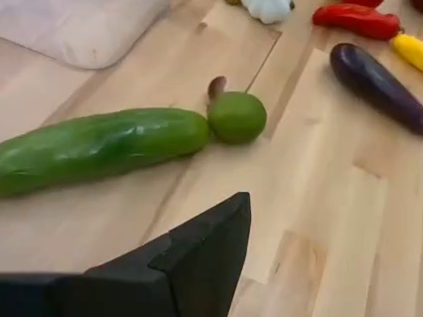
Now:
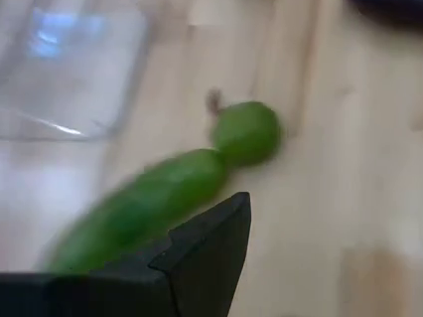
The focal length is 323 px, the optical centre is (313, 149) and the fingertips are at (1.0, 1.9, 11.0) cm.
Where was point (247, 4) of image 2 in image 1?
[255, 31]
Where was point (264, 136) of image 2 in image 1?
[253, 125]
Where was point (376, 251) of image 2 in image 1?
[309, 240]
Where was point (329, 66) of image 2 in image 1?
[306, 100]
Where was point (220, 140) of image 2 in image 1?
[215, 113]
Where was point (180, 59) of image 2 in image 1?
[185, 42]
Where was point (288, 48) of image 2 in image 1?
[279, 75]
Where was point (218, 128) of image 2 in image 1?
[213, 105]
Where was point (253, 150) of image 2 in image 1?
[240, 130]
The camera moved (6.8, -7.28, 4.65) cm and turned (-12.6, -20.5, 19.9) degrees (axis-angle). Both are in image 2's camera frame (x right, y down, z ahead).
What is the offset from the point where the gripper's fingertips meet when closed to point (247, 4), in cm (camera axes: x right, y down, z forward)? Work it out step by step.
In image 1: (255, 31)
Lens distortion: small
With the camera's turn undone = (255, 31) rotated by (12.6, 20.5, -19.9) degrees = (317, -43)
Disparity in x = 317 - 247 = 70 px
Pixels from centre = 317 - 313 = 4 px
Depth = (focal length × move right - pixels from centre × move ahead) / disparity = (323 × 6.8 - 4 × 4.65) / 70 = (2196.4 - 18.6) / 70 = 2177.8 / 70 = 31.1 cm
Right of the camera = (x - centre x) × depth / focal length = (247 - 313) × 31.1 / 323 = -6.4 cm
Down from the camera = (y - centre y) × depth / focal length = (4 - 149) × 31.1 / 323 = -14.0 cm
Offset = (right, down, depth) - fingertips = (-6.4, -14.0, 31.1) - (1.0, 1.9, 11.0) = (-7.4, -15.9, 20.1) cm
Is that point where the fingertips would close? no
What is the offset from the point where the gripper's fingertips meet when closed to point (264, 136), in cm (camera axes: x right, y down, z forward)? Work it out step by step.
In image 1: (253, 125)
Lens distortion: small
With the camera's turn undone = (253, 125) rotated by (12.6, 20.5, -19.9) degrees = (350, 55)
Disparity in x = 350 - 264 = 86 px
Pixels from centre = 350 - 313 = 37 px
Depth = (focal length × move right - pixels from centre × move ahead) / disparity = (323 × 6.8 - 37 × 4.65) / 86 = (2196.4 - 172.05) / 86 = 2024.35 / 86 = 23.5 cm
Right of the camera = (x - centre x) × depth / focal length = (264 - 313) × 23.5 / 323 = -3.6 cm
Down from the camera = (y - centre y) × depth / focal length = (136 - 149) × 23.5 / 323 = -0.9 cm
Offset = (right, down, depth) - fingertips = (-3.6, -0.9, 23.5) - (1.0, 1.9, 11.0) = (-4.6, -2.8, 12.5) cm
Is that point where the fingertips would close? no
